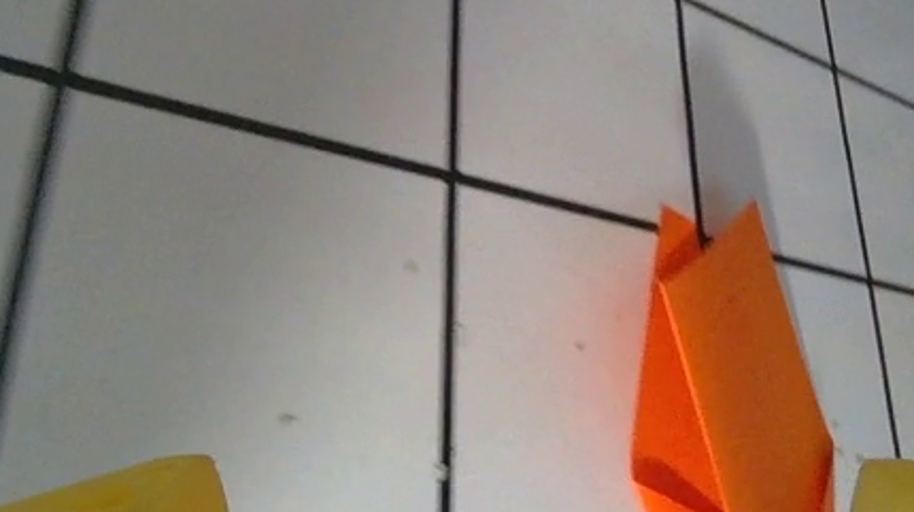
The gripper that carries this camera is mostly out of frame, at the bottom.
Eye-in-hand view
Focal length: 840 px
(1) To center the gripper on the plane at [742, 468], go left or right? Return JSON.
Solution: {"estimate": "right"}
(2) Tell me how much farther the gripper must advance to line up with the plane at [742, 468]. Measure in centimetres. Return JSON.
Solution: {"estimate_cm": 10.6}
